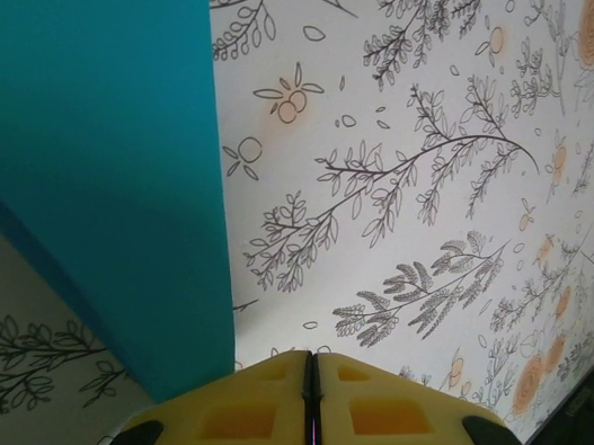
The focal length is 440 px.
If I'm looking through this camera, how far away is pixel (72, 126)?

5.6 cm

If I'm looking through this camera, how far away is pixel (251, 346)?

10.9 cm

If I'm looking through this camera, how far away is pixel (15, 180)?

5.5 cm

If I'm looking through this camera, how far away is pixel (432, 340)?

17.0 cm

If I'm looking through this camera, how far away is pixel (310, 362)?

8.4 cm

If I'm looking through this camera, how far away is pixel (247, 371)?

8.0 cm

